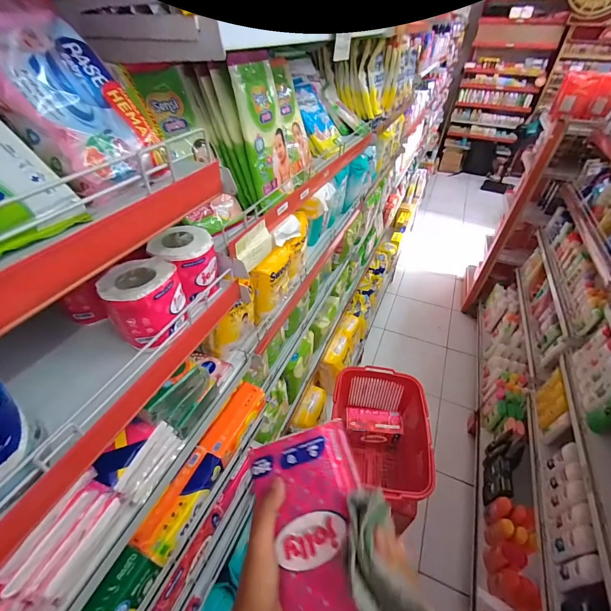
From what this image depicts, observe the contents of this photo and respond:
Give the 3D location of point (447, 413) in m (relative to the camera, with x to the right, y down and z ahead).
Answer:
(0.725, 0.551, 1.632)

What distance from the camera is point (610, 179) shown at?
127.6 centimetres

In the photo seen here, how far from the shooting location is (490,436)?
1.40m

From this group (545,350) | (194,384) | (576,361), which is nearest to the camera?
(194,384)

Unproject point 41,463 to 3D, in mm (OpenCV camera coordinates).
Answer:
(-256, 153, 310)

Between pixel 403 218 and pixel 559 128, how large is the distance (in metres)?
1.19

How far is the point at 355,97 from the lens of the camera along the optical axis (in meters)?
1.12

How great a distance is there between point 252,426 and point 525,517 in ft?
3.22

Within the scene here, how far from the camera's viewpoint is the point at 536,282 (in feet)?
5.25

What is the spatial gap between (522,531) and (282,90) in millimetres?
1419

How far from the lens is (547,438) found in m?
1.12

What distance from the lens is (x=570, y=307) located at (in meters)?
1.20

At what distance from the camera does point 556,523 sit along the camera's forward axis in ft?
2.98

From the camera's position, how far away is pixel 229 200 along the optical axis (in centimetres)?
58.9

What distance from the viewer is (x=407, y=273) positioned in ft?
8.32

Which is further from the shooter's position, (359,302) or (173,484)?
(359,302)

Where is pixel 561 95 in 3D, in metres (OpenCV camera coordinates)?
(1.148, -0.942, 1.431)

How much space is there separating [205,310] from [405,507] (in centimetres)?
90.0

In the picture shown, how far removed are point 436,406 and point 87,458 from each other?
5.443 ft

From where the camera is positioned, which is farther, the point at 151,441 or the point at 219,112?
the point at 219,112

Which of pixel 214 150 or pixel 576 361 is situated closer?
pixel 214 150

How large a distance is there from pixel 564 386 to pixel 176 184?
1.30 meters

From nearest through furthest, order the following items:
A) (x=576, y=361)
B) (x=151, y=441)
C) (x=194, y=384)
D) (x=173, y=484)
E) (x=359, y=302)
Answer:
1. (x=151, y=441)
2. (x=194, y=384)
3. (x=173, y=484)
4. (x=576, y=361)
5. (x=359, y=302)
